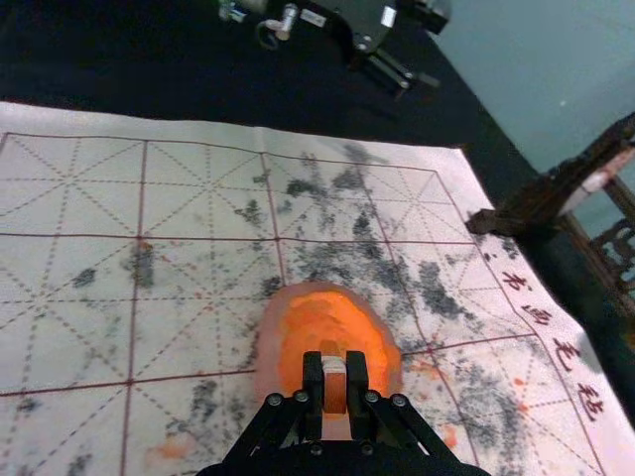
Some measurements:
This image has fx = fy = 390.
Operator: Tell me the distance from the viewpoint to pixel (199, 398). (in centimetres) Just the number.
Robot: 21.7
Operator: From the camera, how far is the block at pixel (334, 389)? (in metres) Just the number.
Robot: 0.146
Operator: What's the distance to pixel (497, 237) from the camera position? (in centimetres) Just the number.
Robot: 38.8
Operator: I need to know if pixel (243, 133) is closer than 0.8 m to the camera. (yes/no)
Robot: Yes.
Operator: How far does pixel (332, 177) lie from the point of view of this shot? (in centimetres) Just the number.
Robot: 37.2
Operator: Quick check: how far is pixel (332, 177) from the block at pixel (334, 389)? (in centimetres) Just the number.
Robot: 25.3
